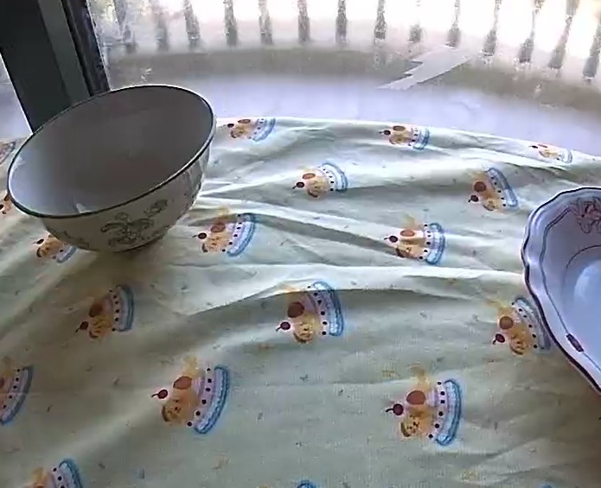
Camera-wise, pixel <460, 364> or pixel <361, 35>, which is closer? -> pixel <460, 364>
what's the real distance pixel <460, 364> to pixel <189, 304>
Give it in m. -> around 0.149 m
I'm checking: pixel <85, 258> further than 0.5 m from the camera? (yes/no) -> no
